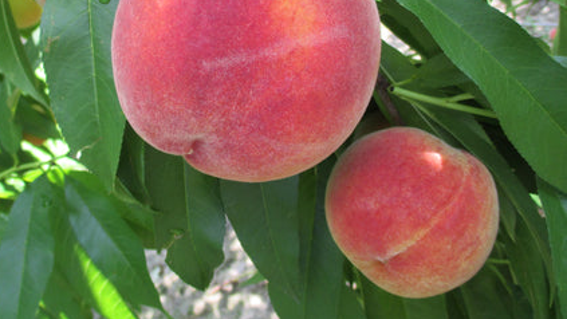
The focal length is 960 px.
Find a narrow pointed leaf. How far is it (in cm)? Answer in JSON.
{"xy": [85, 54], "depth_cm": 31.4}
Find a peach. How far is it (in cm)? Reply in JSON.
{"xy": [245, 42], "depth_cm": 26.3}
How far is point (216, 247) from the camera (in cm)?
37.1
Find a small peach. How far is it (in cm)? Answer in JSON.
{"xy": [412, 212], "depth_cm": 32.4}
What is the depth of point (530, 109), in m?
0.298
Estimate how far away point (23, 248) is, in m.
0.411
